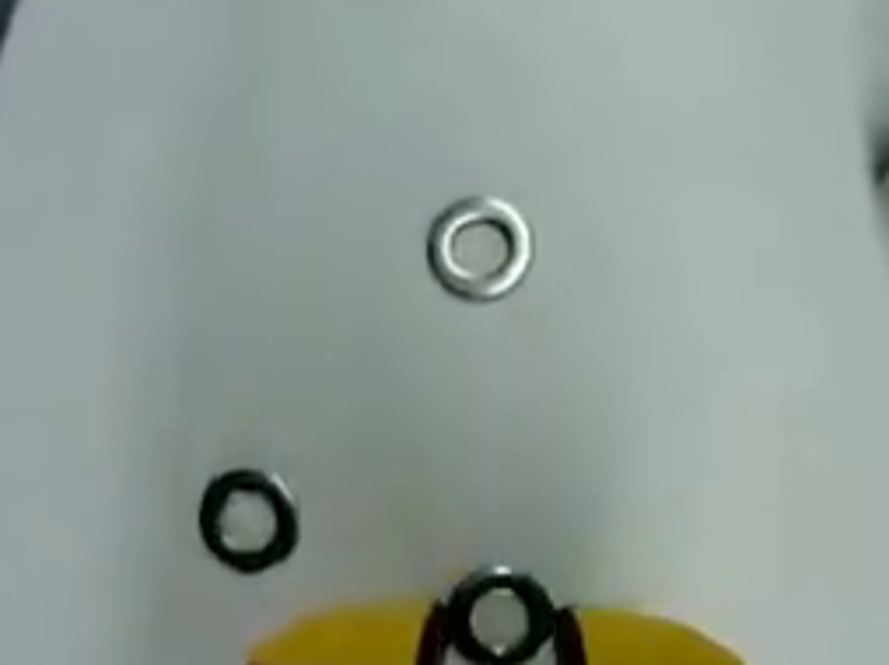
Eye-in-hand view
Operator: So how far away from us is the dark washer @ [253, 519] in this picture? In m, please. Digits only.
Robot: 0.126
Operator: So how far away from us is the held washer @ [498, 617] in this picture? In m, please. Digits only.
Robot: 0.122
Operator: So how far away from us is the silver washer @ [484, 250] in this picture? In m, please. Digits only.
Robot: 0.138
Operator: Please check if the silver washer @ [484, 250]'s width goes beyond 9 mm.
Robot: Yep.
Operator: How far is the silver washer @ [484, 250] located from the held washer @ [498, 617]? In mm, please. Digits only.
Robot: 67
